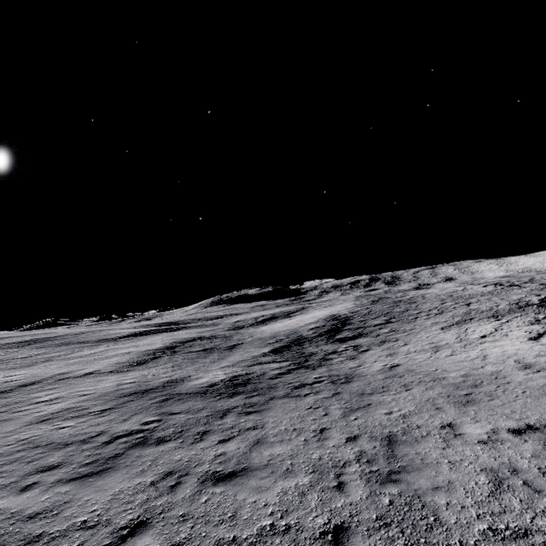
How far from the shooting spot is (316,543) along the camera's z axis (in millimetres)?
5062

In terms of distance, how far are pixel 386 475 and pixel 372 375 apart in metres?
8.69

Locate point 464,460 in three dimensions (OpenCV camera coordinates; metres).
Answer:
(5.00, 4.89, 7.13)

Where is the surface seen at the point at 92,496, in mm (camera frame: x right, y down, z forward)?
(-4461, 5537, 6750)

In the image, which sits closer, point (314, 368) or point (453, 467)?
point (453, 467)

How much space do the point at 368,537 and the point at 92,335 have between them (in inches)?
2297

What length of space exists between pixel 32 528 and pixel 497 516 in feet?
31.5

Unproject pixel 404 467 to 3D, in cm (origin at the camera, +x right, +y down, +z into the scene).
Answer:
(341, 502, 707)

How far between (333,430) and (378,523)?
12.7 ft

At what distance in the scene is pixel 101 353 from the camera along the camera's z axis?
1201 inches

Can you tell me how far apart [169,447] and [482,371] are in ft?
47.8

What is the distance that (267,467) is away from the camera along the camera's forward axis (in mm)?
7469

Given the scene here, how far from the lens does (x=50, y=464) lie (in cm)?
836

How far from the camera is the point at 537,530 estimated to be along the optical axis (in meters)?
4.99

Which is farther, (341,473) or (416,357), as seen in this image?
(416,357)

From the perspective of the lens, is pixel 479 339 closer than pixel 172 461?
No

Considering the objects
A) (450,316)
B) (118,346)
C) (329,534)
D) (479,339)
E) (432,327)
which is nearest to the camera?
(329,534)

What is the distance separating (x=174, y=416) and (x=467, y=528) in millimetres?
9982

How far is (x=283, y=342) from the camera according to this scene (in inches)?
1064

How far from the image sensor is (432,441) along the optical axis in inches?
320

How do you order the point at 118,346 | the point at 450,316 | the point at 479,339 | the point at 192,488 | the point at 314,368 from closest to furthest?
1. the point at 192,488
2. the point at 314,368
3. the point at 479,339
4. the point at 450,316
5. the point at 118,346

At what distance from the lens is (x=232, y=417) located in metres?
10.9

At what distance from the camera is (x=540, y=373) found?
12398mm
